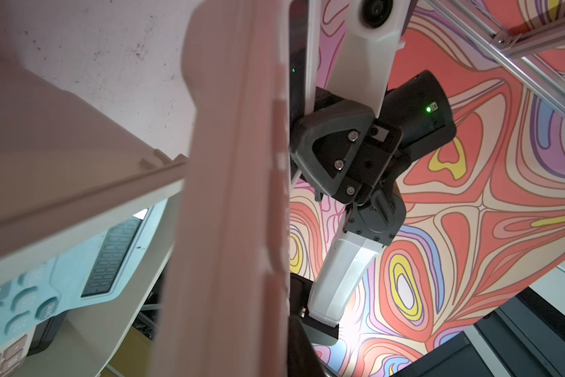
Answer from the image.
What's the along-axis gap between the gripper tips and the blue calculator?
Something like 0.06 meters.

The blue calculator sits on which side of the fingers, left or right?
Left, judging by the image.

